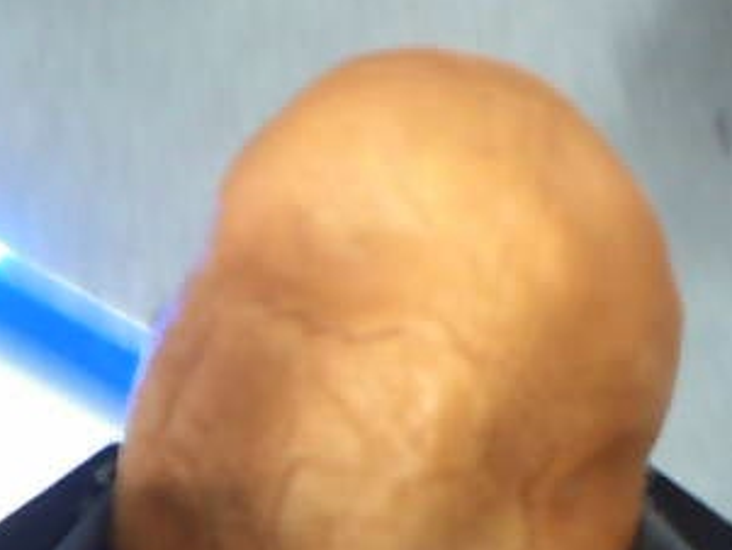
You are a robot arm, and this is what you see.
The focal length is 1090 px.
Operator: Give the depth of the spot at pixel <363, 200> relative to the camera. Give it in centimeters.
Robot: around 9.7 centimeters
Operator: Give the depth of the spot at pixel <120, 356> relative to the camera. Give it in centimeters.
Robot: around 31.7 centimeters
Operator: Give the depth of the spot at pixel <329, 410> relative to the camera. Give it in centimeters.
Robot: around 9.2 centimeters
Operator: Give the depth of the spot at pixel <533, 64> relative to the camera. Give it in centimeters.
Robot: around 29.2 centimeters
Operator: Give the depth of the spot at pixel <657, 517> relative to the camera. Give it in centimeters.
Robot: around 11.1 centimeters
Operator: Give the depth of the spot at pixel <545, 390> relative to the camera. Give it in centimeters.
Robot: around 9.6 centimeters
